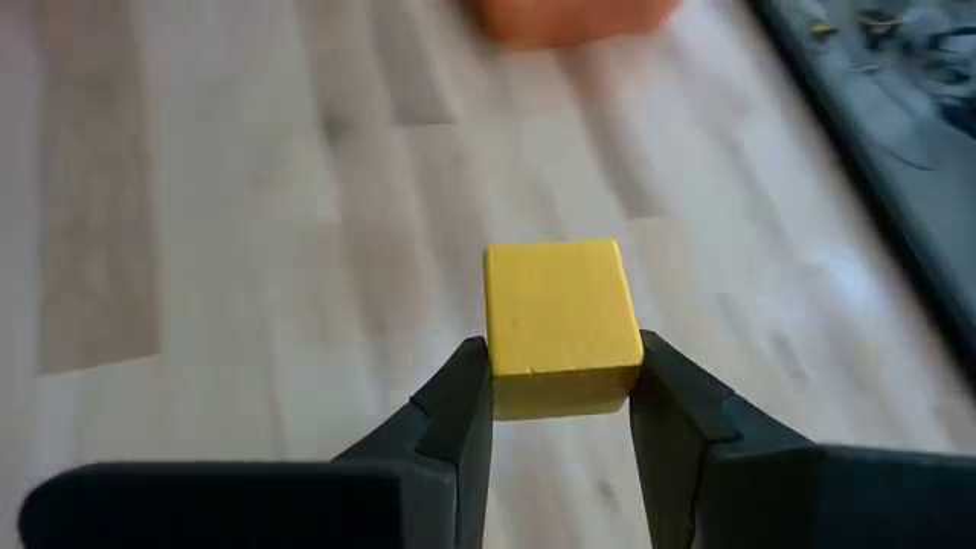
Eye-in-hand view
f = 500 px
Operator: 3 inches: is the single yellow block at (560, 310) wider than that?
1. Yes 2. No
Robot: 2. No
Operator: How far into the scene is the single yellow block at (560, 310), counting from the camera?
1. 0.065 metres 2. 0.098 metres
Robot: 2. 0.098 metres
